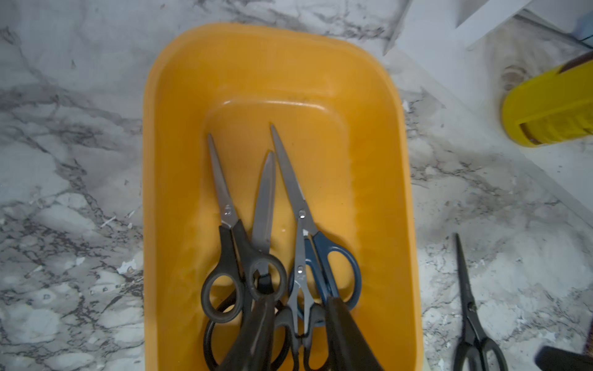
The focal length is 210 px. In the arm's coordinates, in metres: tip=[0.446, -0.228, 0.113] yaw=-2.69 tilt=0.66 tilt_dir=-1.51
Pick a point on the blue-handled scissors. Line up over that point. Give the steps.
Blue-handled scissors: pixel (322, 246)
Going straight down, the gripper lands at: (273, 269)
Error right in the image ~ 0.043 m
Error up in the image ~ 0.015 m
Image right, in the arm's axes = (cos(yaw), sin(yaw)) = (cos(-2.69), sin(-2.69)) = (-0.900, -0.436)
Image up, in the arm's axes = (-sin(yaw), cos(yaw)) = (0.436, -0.900)
Move = error right * image right + error up * image up = 0.043 * (-0.900, -0.436) + 0.015 * (0.436, -0.900) = (-0.032, -0.032) m
Target = tip + move = (0.446, -0.228) + (-0.032, -0.032) = (0.414, -0.260) m
Distance to move = sqrt((-0.032)**2 + (-0.032)**2) = 0.045 m
Lined up already (within 0.02 m)? 0.045 >= 0.02, so no
